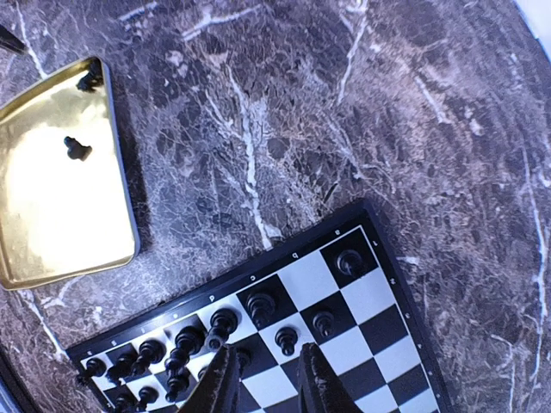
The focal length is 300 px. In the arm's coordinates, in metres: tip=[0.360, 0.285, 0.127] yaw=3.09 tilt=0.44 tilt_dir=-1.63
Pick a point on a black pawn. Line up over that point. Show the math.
Black pawn: at (225, 318)
Going straight down, the gripper lands at: (268, 284)
Error right in the picture ≈ -0.029 m
Error up in the picture ≈ -0.022 m
Picture right, in the arm's axes = (cos(yaw), sin(yaw)) = (cos(3.09), sin(3.09)) = (-0.999, 0.052)
Picture up, in the arm's axes = (-sin(yaw), cos(yaw)) = (-0.052, -0.999)
Move = error right * picture right + error up * picture up = -0.029 * (-0.999, 0.052) + (-0.022) * (-0.052, -0.999) = (0.030, 0.020) m
Target = tip + move = (0.360, 0.285) + (0.030, 0.020) = (0.390, 0.305) m
Distance to move = sqrt(0.030^2 + 0.020^2) = 0.036 m
Lined up before moving (within 0.02 m)? 0.036 >= 0.02, so no
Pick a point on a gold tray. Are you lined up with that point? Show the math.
Gold tray: at (67, 224)
Going straight down, the gripper lands at: (268, 284)
Error right in the picture ≈ -0.169 m
Error up in the picture ≈ 0.038 m
Picture right, in the arm's axes = (cos(yaw), sin(yaw)) = (cos(3.09), sin(3.09)) = (-0.999, 0.052)
Picture up, in the arm's axes = (-sin(yaw), cos(yaw)) = (-0.052, -0.999)
Move = error right * picture right + error up * picture up = -0.169 * (-0.999, 0.052) + 0.038 * (-0.052, -0.999) = (0.167, -0.047) m
Target = tip + move = (0.360, 0.285) + (0.167, -0.047) = (0.527, 0.238) m
Distance to move = sqrt(0.167^2 + (-0.047)^2) = 0.173 m
Lined up (within 0.02 m)? 0.173 >= 0.02, so no
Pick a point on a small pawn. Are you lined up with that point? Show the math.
Small pawn: at (96, 367)
Going straight down, the gripper lands at: (268, 284)
Error right in the picture ≈ -0.141 m
Error up in the picture ≈ -0.078 m
Picture right, in the arm's axes = (cos(yaw), sin(yaw)) = (cos(3.09), sin(3.09)) = (-0.999, 0.052)
Picture up, in the arm's axes = (-sin(yaw), cos(yaw)) = (-0.052, -0.999)
Move = error right * picture right + error up * picture up = -0.141 * (-0.999, 0.052) + (-0.078) * (-0.052, -0.999) = (0.145, 0.071) m
Target = tip + move = (0.360, 0.285) + (0.145, 0.071) = (0.505, 0.356) m
Distance to move = sqrt(0.145^2 + 0.071^2) = 0.161 m
Lined up (within 0.02 m)? 0.161 >= 0.02, so no
